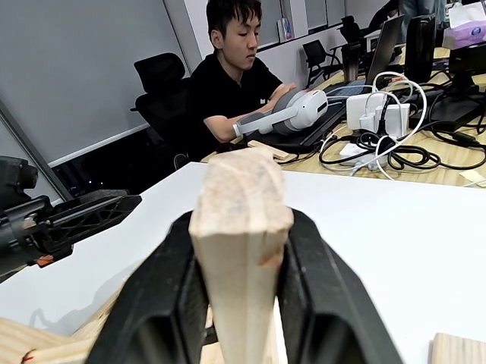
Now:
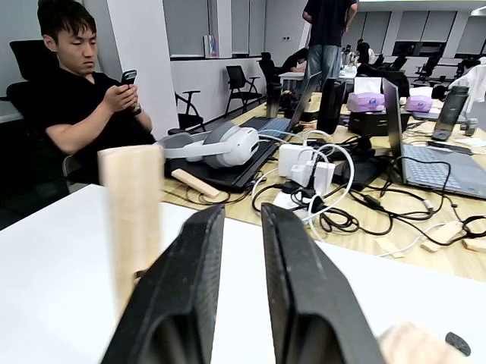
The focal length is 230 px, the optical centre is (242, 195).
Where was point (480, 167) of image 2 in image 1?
out of view
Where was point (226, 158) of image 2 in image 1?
[293, 122]
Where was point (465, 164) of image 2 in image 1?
out of view
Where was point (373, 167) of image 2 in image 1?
[474, 105]
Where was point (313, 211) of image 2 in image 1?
[380, 152]
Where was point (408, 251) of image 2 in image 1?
out of view
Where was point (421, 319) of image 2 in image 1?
out of view
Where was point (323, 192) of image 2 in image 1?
[398, 136]
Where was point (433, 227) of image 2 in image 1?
out of view
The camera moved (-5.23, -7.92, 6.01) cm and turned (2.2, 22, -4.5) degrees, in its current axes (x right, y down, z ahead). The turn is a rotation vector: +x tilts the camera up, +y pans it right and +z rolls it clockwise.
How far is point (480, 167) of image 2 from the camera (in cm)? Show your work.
In image 1: out of view, so can't triangulate
Estimated depth ≈ 67.3 cm
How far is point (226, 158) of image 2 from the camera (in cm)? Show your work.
In image 1: (293, 122)
Lens distortion: small
With the camera's turn undone = (293, 122) rotated by (-2.2, -22, 4.5) degrees = (209, 133)
Disparity in y = 133 − 158 = -25 px
Pixels from centre = 133 − 195 = -62 px
Depth = (focal length × move down − pixels from centre × move ahead) / disparity = (230 × (-7.92) − (-62) × 6.01) / (-25) = (-1821.6 − (-372.62)) / (-25) = -1448.98 / (-25) = 58.0 cm
